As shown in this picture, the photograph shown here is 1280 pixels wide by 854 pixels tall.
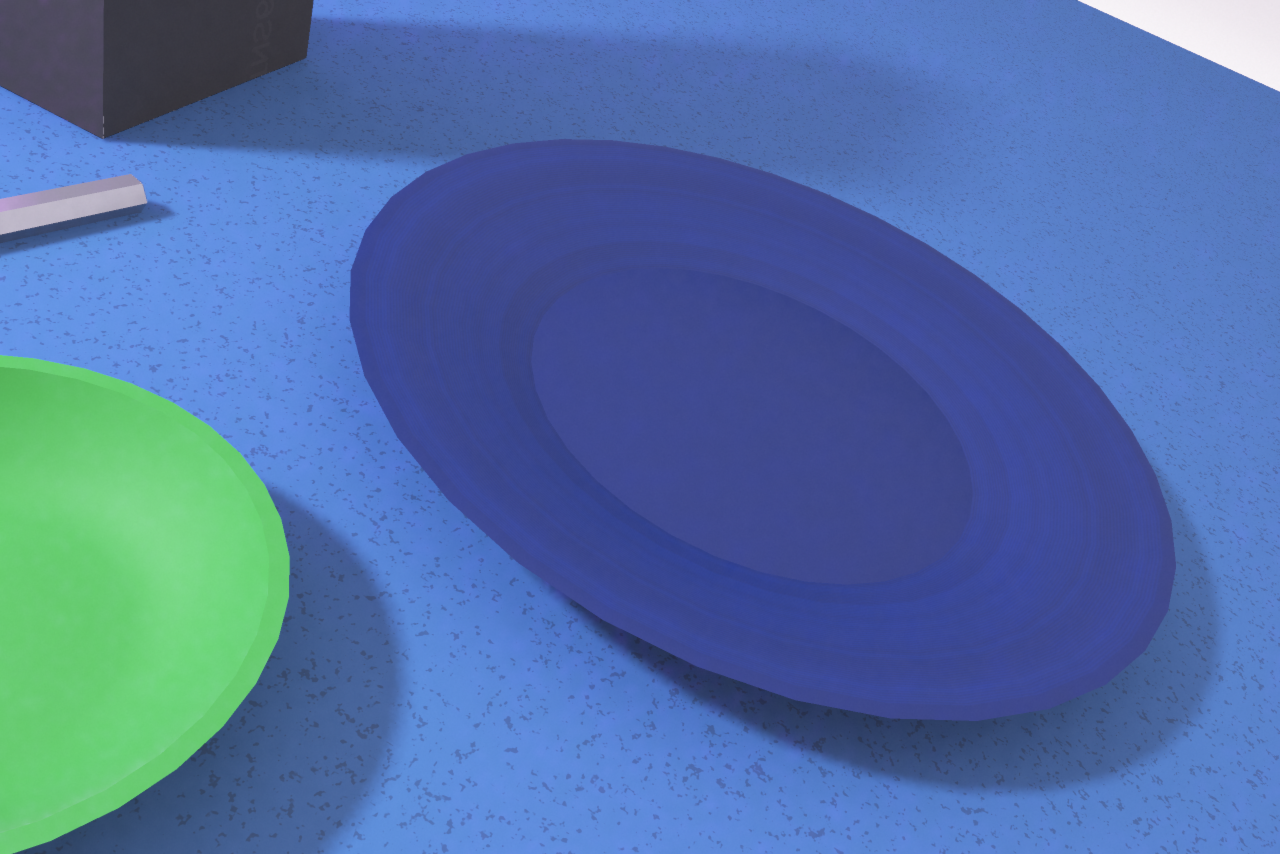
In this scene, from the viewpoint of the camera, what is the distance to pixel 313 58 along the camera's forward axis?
339 millimetres

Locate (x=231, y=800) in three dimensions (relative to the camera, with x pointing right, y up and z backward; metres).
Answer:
(-0.058, -0.053, -0.159)

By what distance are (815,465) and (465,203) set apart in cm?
10.6

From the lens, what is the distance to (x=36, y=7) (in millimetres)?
258

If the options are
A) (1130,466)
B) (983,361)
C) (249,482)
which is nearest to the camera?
(249,482)

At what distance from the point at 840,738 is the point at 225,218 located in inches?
7.19

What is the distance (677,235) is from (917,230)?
0.113 metres

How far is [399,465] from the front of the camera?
22.0 cm

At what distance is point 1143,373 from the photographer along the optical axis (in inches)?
13.88

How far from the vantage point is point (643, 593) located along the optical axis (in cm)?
19.3

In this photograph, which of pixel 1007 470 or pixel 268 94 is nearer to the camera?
pixel 1007 470

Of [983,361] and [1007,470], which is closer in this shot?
[1007,470]

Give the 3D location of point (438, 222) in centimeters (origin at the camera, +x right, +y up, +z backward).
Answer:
(-4.8, 4.8, -26.2)

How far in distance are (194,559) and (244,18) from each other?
0.183 metres

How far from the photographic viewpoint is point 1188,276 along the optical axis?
42.8 centimetres

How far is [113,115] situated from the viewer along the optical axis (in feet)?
0.889

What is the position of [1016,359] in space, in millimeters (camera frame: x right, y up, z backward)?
(103, 18, -302)

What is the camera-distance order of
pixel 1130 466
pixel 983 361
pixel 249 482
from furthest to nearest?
pixel 983 361, pixel 1130 466, pixel 249 482

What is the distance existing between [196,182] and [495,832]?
181mm

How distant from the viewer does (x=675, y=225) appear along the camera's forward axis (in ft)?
1.016

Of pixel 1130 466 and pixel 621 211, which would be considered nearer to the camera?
pixel 1130 466

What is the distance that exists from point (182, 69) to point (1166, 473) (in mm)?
286

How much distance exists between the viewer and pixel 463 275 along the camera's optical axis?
255 millimetres
